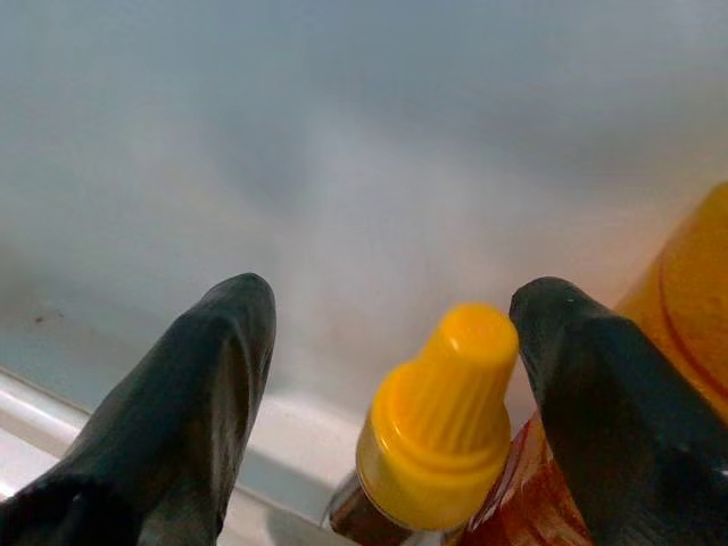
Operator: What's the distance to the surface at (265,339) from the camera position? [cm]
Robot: 8.8 cm
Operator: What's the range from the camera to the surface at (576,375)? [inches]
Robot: 2.9 in
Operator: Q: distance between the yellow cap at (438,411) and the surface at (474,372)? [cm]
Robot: 0.9 cm
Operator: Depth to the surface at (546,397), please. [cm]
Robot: 8.0 cm
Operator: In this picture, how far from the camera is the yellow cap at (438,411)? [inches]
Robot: 3.0 in
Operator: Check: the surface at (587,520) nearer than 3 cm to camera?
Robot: No
